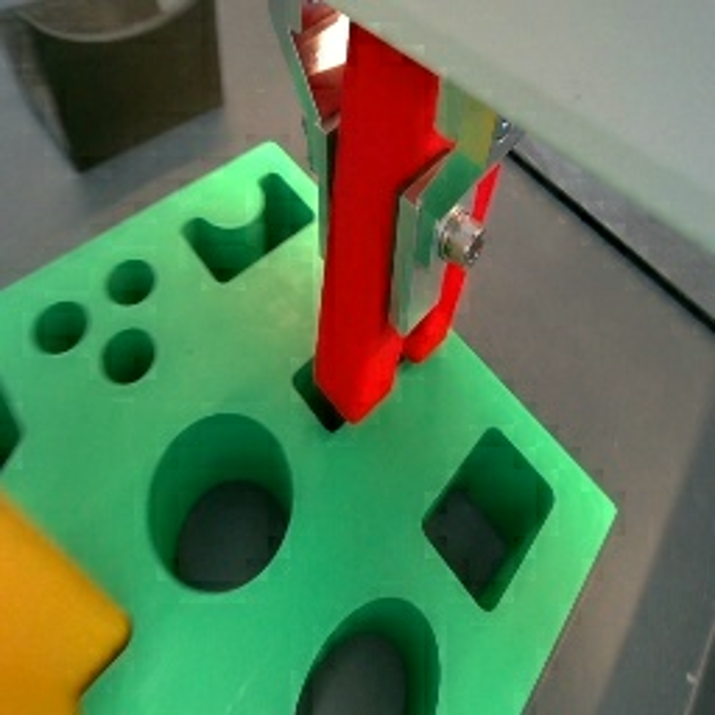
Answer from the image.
- camera-to-point (411, 230) distance: 12 centimetres
- point (180, 428) depth value: 17 centimetres
- point (708, 498) to point (492, 409) dist: 16 centimetres
- point (492, 615) z-depth: 16 centimetres
- point (180, 428) to point (492, 615) dist: 13 centimetres
- point (492, 409) distance from viewpoint: 20 centimetres
- more distant of point (615, 227) / point (708, 498): Point (615, 227)
